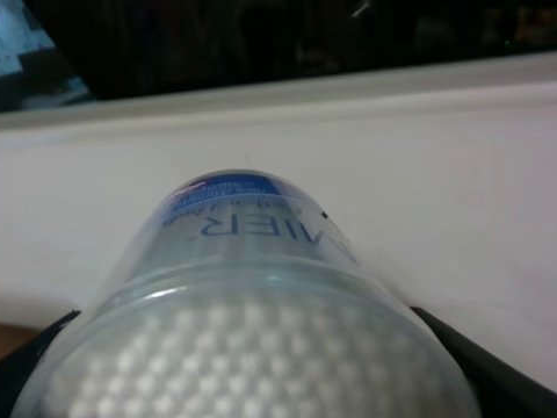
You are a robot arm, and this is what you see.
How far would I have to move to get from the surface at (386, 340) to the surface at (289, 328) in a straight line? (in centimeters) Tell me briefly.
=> Roughly 1.6 centimetres in a straight line.
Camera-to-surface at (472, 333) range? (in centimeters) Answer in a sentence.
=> The depth is 41.8 centimetres.
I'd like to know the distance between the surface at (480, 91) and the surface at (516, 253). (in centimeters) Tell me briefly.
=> Best guess: 15.2 centimetres.
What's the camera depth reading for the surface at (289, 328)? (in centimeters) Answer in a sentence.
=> It's roughly 5.9 centimetres from the lens.
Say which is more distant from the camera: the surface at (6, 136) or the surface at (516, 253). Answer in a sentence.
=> The surface at (6, 136) is further.
